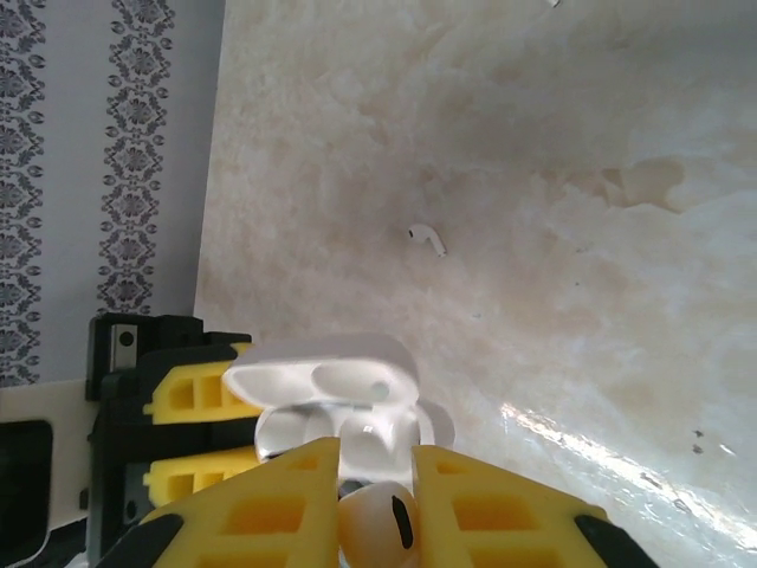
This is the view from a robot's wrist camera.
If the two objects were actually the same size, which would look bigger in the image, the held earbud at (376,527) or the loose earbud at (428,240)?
The held earbud

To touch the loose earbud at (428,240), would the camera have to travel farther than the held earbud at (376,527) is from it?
Yes

